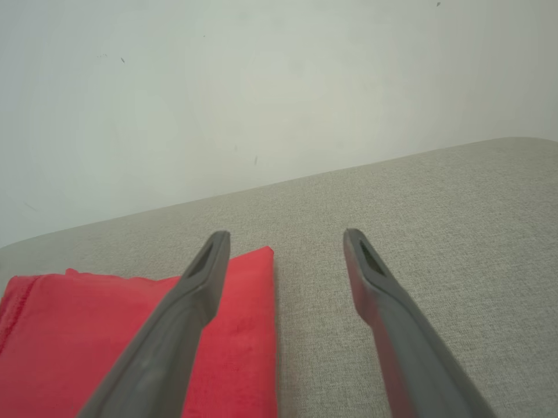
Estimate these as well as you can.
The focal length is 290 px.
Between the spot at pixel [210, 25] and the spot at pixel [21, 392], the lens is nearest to the spot at pixel [21, 392].
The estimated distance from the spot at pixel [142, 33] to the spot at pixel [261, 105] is 24cm.
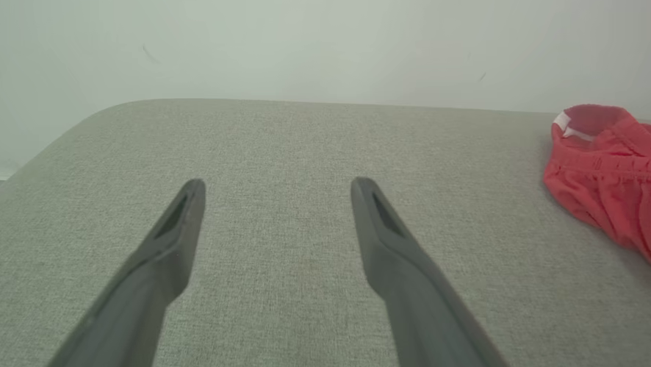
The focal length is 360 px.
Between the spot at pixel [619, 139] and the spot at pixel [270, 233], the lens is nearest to the spot at pixel [270, 233].
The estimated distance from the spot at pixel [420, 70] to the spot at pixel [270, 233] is 49cm.
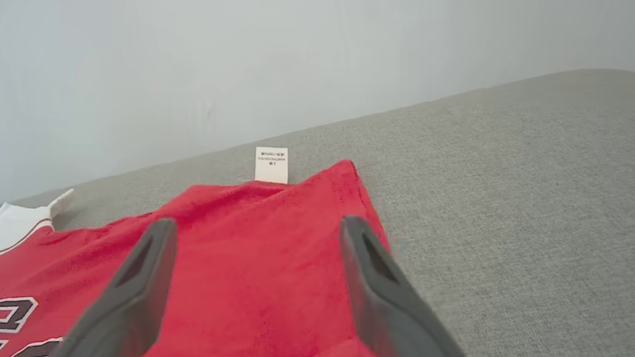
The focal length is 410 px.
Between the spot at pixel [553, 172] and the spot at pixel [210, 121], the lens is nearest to the spot at pixel [553, 172].
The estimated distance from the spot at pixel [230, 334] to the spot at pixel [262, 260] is 5cm.
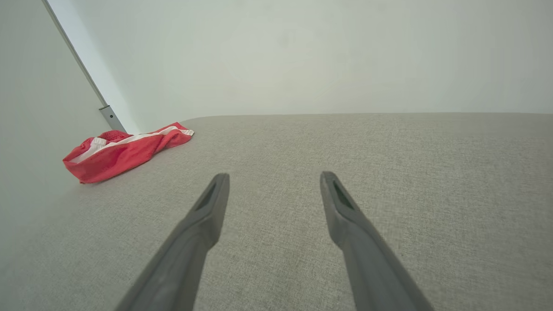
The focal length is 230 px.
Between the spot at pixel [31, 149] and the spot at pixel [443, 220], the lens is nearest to the spot at pixel [443, 220].
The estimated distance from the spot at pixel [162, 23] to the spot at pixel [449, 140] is 82cm.
